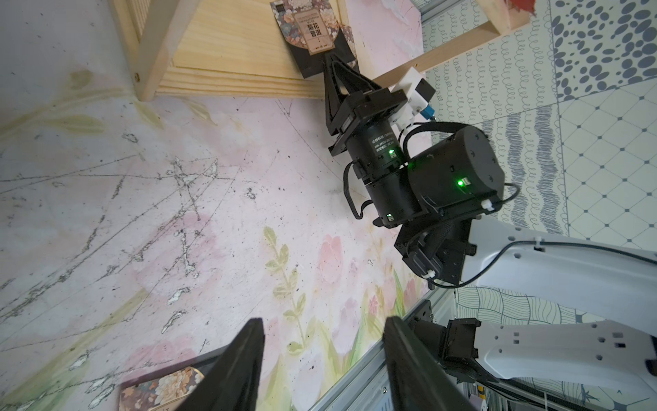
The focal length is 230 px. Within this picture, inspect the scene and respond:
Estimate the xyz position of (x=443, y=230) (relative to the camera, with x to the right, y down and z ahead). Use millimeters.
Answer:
(125, 30, 240)

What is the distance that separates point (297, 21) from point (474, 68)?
23.30 inches

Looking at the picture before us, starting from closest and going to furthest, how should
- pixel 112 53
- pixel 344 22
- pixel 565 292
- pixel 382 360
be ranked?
pixel 112 53 → pixel 565 292 → pixel 344 22 → pixel 382 360

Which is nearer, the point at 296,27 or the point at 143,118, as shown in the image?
the point at 143,118

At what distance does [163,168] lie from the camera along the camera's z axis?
7.89 inches

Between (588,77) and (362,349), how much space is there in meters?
0.706

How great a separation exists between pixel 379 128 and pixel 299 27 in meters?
0.158

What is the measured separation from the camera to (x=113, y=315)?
0.173 metres

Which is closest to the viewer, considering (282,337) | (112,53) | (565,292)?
(112,53)

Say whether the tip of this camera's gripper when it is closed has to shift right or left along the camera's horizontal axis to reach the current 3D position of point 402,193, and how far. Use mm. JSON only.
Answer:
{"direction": "right", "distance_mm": 84}

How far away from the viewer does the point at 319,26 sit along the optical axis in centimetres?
29.8

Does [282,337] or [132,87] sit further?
[282,337]

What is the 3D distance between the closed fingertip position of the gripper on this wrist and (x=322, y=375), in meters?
0.282

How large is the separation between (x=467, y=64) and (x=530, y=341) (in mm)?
651

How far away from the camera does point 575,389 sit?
56.7cm

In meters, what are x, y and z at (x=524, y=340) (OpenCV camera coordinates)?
(0.276, 0.180, 0.316)

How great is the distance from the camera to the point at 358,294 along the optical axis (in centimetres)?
38.2

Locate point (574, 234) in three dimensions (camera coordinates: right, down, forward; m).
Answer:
(0.578, 0.073, 0.531)

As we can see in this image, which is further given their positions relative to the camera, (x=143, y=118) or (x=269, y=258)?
(x=269, y=258)

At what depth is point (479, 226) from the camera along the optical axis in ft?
0.816

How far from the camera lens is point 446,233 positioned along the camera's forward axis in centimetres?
24.0

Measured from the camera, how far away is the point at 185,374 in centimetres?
20.0

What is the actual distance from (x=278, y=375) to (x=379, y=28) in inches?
23.51

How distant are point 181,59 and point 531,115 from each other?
737 mm

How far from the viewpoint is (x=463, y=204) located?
0.212 metres

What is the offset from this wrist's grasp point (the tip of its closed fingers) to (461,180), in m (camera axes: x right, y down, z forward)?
(0.115, -0.066, 0.098)

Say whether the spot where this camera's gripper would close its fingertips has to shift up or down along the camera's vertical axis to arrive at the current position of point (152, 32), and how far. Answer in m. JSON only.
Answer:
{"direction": "up", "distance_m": 0.142}
